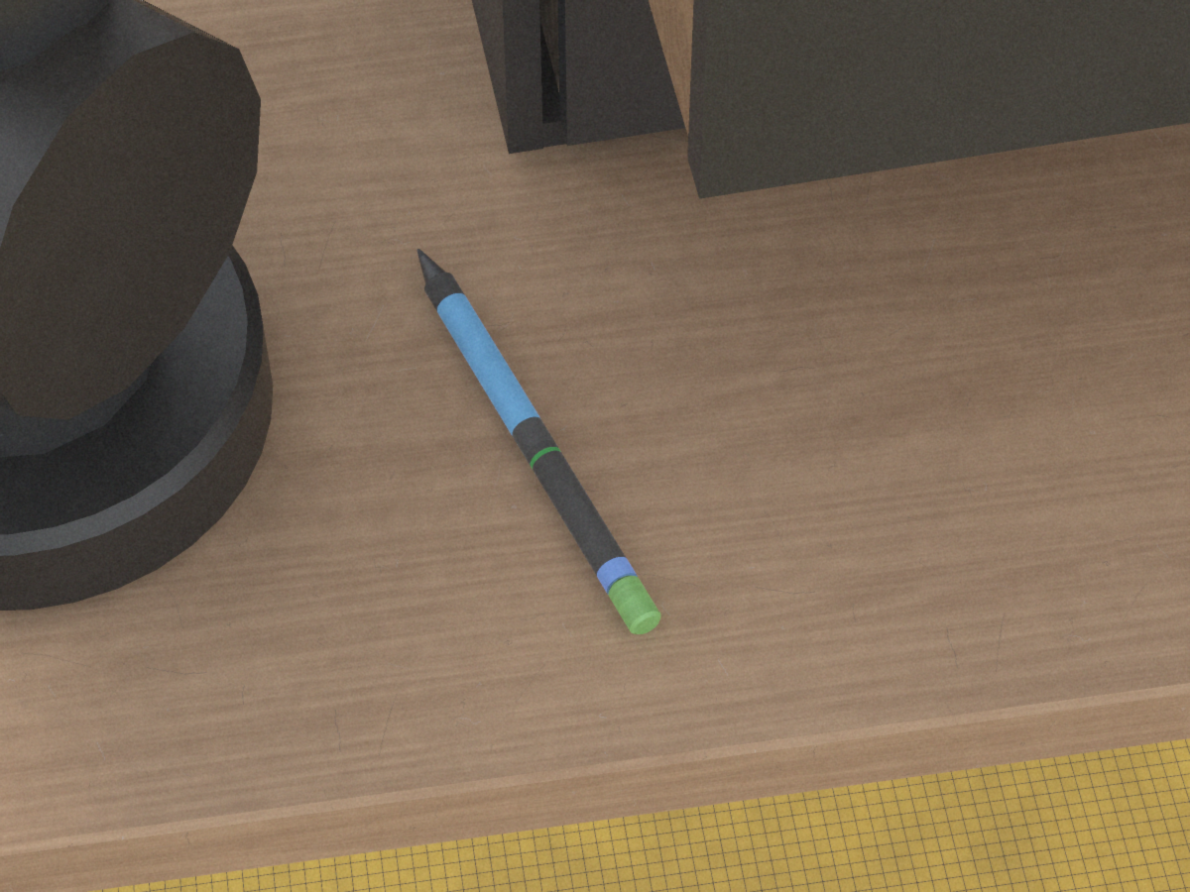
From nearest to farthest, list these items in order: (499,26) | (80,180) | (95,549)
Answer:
(80,180) → (95,549) → (499,26)

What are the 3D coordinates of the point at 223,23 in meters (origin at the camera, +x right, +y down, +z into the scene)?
(-0.118, -0.135, 0.871)

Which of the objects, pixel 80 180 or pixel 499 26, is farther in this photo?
pixel 499 26

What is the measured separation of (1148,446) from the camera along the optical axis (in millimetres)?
775

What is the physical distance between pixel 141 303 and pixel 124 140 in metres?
0.056

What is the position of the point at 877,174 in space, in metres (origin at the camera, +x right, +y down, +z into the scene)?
(0.086, -0.083, 0.834)

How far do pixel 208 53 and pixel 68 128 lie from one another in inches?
2.01

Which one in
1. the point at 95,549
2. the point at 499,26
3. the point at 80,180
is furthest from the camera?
the point at 499,26

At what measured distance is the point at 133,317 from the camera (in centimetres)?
68.8

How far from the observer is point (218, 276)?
76.7cm

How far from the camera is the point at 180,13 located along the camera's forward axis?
87.4 centimetres

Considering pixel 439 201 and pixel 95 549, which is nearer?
pixel 95 549

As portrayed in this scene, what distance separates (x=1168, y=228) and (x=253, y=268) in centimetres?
27.4

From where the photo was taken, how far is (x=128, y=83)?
63.6 centimetres

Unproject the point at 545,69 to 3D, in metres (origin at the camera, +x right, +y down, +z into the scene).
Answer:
(-0.015, -0.116, 0.845)

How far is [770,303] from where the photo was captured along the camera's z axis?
80.5 centimetres

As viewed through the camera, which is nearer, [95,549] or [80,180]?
[80,180]

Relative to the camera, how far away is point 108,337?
682 mm

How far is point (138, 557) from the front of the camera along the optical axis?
0.738 meters

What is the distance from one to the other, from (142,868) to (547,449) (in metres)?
0.159

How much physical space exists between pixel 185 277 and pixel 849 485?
0.196 m

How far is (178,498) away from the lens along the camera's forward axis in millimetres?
732

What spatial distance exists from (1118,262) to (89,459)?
308 millimetres
